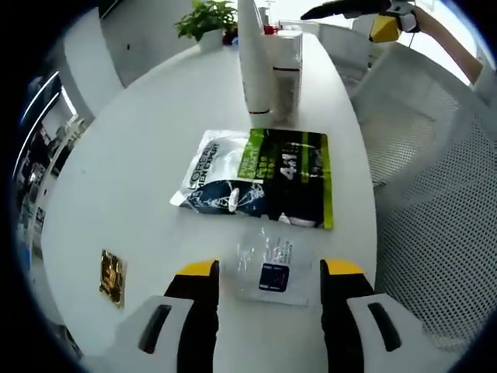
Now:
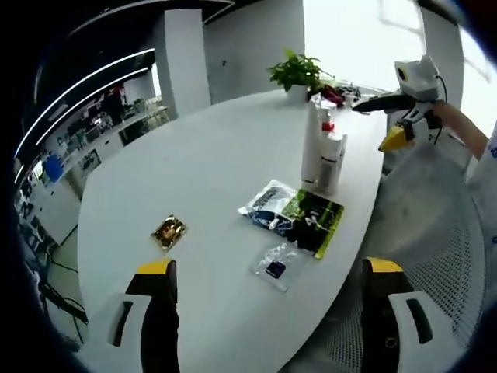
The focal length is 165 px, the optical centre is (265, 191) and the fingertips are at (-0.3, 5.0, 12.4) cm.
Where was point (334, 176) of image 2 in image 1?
[297, 94]
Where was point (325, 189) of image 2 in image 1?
[290, 118]
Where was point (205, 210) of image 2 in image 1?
[132, 223]
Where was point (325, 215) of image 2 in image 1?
[306, 154]
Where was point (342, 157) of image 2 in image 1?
[301, 66]
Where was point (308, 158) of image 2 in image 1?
[253, 74]
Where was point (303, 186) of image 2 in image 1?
[255, 123]
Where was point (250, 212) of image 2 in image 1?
[190, 196]
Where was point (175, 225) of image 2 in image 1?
[112, 264]
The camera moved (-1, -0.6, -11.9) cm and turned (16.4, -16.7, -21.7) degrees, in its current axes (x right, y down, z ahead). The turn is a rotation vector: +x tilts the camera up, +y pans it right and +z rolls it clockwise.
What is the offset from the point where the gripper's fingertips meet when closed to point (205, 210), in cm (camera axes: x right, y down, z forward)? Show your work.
In image 1: (132, 223)
Lens distortion: too large to triangulate
Depth by eye ≈ 30.1 cm
Right of the camera ≈ -11.5 cm
Down from the camera ≈ 3.7 cm
Offset = (right, down, depth) − fingertips = (-11.5, 3.7, 30.1) − (-0.3, 5.0, 12.4) = (-11.2, -1.3, 17.7) cm
Is that point where the fingertips would close? no
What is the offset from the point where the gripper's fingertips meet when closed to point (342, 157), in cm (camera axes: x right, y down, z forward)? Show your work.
In image 1: (301, 66)
Lens distortion: too large to triangulate
Depth by eye ≈ 28.0 cm
Right of the camera ≈ 14.4 cm
Down from the camera ≈ -6.4 cm
Offset = (right, down, depth) − fingertips = (14.4, -6.4, 28.0) − (-0.3, 5.0, 12.4) = (14.7, -11.4, 15.6) cm
Is that point where the fingertips would close? no
